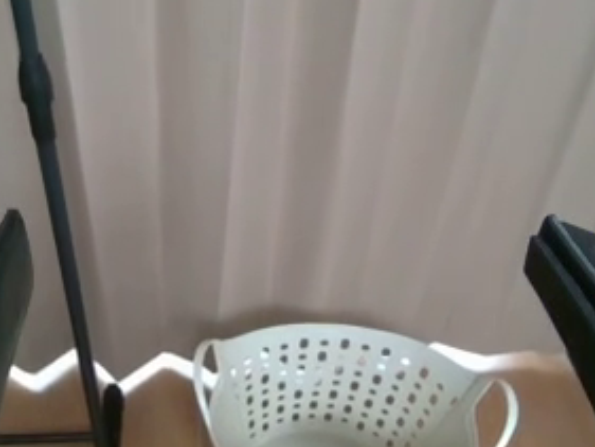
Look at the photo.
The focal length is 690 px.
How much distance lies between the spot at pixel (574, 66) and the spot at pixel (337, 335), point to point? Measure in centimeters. 56 centimeters
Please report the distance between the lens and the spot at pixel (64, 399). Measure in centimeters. 137 centimeters
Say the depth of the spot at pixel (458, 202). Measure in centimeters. 126 centimeters
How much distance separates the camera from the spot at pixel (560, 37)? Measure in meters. 1.05 meters
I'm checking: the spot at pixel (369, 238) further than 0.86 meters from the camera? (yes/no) yes
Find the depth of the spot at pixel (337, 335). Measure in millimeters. 1183 millimeters
